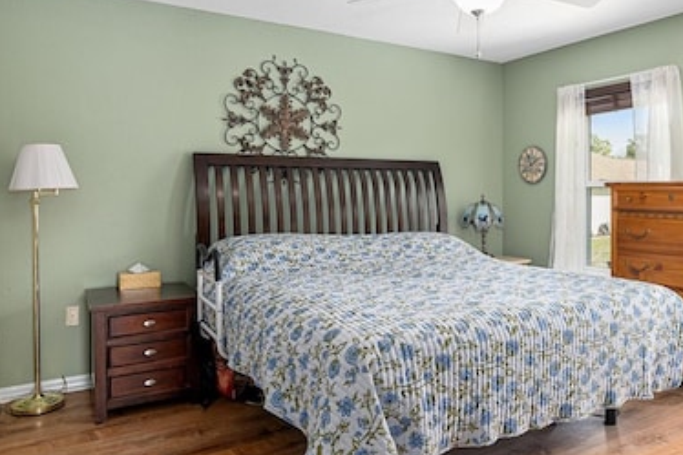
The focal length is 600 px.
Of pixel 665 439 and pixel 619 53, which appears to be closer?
pixel 665 439

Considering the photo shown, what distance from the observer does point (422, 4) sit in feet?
12.7

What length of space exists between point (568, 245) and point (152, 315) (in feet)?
10.5

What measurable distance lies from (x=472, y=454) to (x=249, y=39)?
3.09 metres

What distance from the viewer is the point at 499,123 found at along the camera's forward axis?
5.51 meters

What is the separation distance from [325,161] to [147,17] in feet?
5.05

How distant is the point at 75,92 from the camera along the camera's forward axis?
3850 mm

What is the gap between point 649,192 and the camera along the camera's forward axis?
370 centimetres

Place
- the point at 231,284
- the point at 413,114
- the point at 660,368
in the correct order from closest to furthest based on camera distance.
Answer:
the point at 660,368, the point at 231,284, the point at 413,114

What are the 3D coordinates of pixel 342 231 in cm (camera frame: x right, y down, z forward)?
(2, 2, 452)

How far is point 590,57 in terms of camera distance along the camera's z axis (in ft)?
15.0

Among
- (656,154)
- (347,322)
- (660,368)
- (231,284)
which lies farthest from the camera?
(656,154)

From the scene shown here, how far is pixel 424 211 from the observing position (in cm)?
488

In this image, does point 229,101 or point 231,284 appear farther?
point 229,101

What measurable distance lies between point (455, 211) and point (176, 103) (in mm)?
2526

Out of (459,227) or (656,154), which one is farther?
(459,227)

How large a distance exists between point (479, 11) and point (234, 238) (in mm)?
2051

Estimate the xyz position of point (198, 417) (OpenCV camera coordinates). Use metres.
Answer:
(-0.76, 1.01, 3.41)

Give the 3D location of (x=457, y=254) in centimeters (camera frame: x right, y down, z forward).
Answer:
(82, 19, 417)

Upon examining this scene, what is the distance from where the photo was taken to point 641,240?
377 centimetres

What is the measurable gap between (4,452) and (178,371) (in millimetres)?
870

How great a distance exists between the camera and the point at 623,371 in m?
2.69

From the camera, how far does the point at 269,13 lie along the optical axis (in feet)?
13.7
